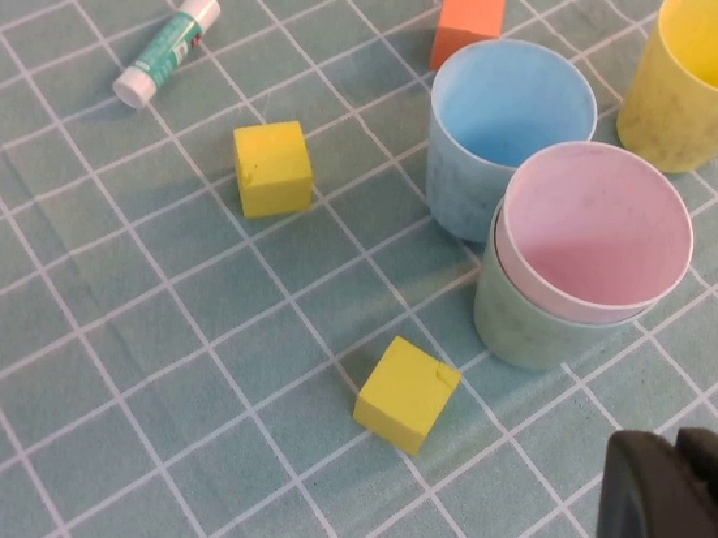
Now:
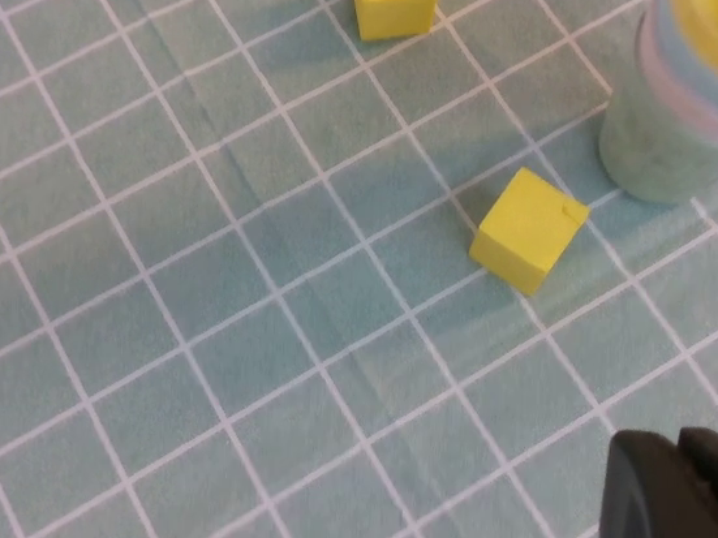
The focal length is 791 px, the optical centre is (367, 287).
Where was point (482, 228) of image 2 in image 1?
[362, 395]
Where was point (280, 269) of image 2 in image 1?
[165, 441]
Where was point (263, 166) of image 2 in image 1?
[149, 338]
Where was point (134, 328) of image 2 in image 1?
[9, 514]
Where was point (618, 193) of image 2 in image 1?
[488, 354]
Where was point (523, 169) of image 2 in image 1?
[397, 338]
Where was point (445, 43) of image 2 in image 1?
[323, 219]
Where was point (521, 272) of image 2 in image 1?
[402, 434]
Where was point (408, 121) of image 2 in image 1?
[291, 291]
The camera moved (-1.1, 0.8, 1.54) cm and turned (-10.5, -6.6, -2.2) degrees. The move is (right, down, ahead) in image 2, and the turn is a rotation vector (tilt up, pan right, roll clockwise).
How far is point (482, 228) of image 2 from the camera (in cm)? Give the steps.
Same point in image 1: (362, 395)
Lens distortion: small
Without the rotation = (362, 395) rotated by (10.5, 6.6, 2.2) degrees = (452, 251)
Parallax in x = 452 - 482 = -30 px
Pixels from centre = 452 - 367 = 85 px
Depth = (focal length × move right - pixels from centre × move ahead) / parallax = (791 × (-1.1) - 85 × 1.54) / (-30) = (-870.1 - 130.9) / (-30) = -1001 / (-30) = 33.4 cm
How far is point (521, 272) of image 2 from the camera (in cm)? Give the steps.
Same point in image 1: (402, 434)
Lens distortion: small
Without the rotation = (402, 434) rotated by (10.5, 6.6, 2.2) degrees = (490, 291)
Parallax in x = 490 - 521 = -31 px
Pixels from centre = 490 - 367 = 123 px
Depth = (focal length × move right - pixels from centre × move ahead) / parallax = (791 × (-1.1) - 123 × 1.54) / (-31) = (-870.1 - 189.42) / (-31) = -1059.52 / (-31) = 34.2 cm
